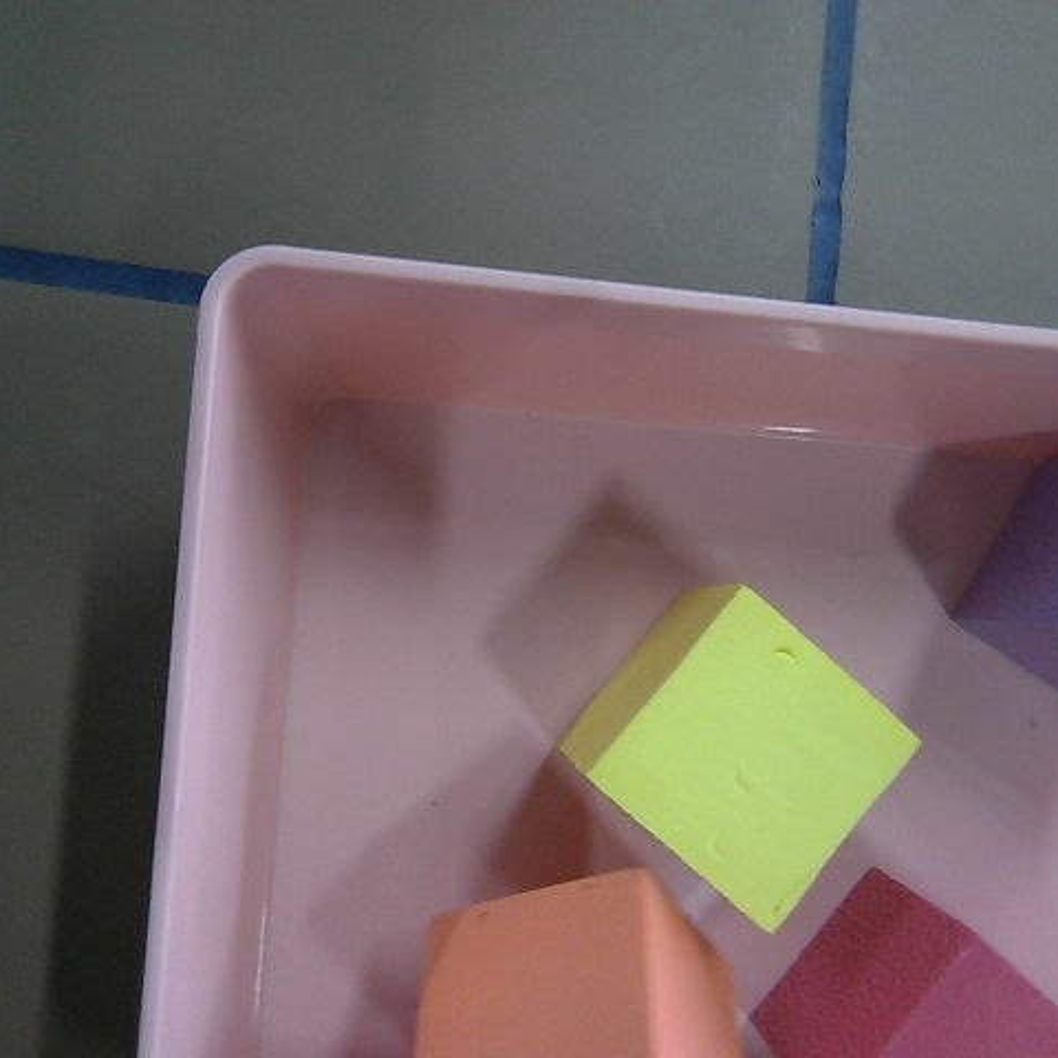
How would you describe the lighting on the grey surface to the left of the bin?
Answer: Dim and shadowy
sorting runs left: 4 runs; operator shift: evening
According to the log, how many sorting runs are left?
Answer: 4 runs
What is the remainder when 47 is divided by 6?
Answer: The remainder is 5, since 6 times 7 is 42.
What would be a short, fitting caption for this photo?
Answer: Colourful blocks in a pink bin
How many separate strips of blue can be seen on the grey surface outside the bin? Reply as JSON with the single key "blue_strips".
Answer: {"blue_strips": 2}
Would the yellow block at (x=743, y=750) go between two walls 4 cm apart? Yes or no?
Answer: No
